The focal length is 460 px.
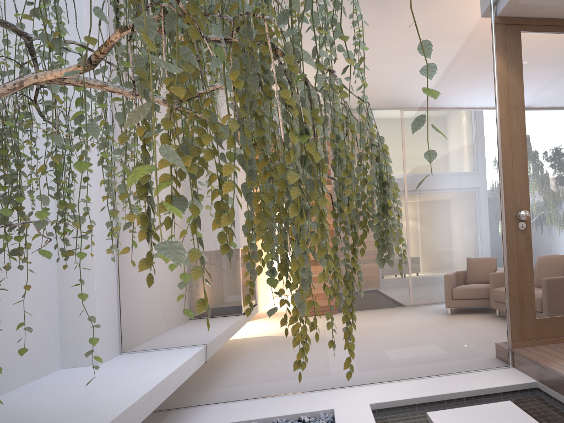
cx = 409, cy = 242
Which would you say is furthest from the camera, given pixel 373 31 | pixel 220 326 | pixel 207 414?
pixel 373 31

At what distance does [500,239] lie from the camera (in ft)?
11.2

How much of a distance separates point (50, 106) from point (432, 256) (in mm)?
2280

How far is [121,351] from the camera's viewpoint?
9.50 ft

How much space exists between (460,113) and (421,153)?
42 cm

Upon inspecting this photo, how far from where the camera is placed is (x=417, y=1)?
333cm

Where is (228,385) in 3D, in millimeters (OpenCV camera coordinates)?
(-1178, 931, 3016)

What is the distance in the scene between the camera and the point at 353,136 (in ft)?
3.66

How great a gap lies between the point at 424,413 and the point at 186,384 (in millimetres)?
1540

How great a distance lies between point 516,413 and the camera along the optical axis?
8.13ft

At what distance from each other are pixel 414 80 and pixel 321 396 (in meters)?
2.25

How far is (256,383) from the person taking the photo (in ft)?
10.0

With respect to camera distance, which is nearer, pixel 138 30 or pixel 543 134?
pixel 138 30

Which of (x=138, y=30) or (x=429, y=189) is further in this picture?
(x=429, y=189)

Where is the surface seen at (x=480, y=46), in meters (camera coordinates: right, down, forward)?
(0.48, -1.45, 3.41)

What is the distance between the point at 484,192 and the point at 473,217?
20cm

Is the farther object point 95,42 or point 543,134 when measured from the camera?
point 543,134

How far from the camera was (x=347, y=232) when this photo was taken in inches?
47.0

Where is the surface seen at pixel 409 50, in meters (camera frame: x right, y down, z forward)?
(-0.05, -1.37, 3.31)

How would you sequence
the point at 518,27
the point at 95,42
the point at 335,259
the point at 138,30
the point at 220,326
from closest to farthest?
1. the point at 138,30
2. the point at 95,42
3. the point at 335,259
4. the point at 220,326
5. the point at 518,27

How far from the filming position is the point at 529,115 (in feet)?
11.4

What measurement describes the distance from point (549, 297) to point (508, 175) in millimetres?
968

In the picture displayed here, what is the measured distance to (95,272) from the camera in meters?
2.62
